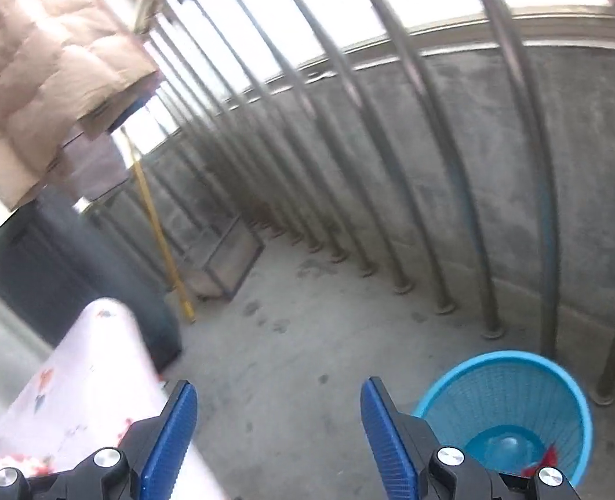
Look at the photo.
Of the spot at pixel (284, 387) and the spot at pixel (174, 322), the one nearer the lens is the spot at pixel (284, 387).
The spot at pixel (236, 423) sits 78.3cm from the camera.
In the comparison between the spot at pixel (161, 461) and the spot at pixel (568, 344), the closer to the camera is the spot at pixel (161, 461).
distance from the spot at pixel (284, 387) to the spot at pixel (161, 461) is roughly 79.2cm
Along the camera's viewing axis, the spot at pixel (509, 245) is 59.8cm out.
